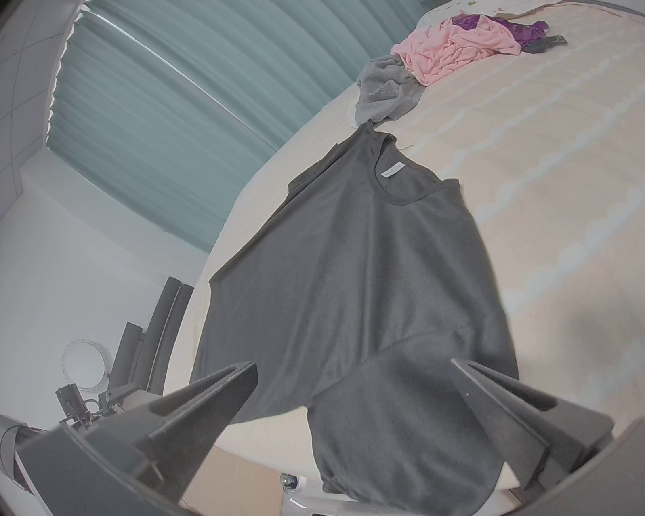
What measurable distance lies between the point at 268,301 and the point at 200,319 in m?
0.441

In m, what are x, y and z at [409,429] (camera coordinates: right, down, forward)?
(0.053, 0.111, 0.104)

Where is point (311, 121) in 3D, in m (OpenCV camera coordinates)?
(-0.082, -0.814, 1.124)

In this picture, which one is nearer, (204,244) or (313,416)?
(313,416)

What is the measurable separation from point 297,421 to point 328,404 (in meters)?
0.052

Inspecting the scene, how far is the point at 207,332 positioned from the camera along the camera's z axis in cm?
49.1

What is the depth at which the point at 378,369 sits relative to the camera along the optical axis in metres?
0.143

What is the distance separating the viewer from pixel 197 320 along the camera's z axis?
2.128ft

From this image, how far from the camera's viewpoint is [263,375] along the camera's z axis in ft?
0.806

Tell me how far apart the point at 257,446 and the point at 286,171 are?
0.764 meters

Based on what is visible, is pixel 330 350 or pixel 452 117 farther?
pixel 452 117

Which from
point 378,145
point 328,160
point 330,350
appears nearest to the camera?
point 330,350

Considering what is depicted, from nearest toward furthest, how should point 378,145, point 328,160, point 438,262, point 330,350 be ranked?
point 438,262 → point 330,350 → point 378,145 → point 328,160

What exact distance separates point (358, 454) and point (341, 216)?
0.264m

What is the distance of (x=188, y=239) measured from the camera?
7.904 ft

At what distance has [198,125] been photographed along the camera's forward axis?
141.7 cm

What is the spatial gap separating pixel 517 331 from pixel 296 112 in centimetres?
171.8

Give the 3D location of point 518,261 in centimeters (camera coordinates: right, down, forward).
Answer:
(13.6, 0.2, 10.9)

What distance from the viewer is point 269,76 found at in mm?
1169

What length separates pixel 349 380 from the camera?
0.156 m

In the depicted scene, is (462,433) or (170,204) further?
(170,204)

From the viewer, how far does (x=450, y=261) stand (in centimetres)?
14.3

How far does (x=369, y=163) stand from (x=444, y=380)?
0.300m
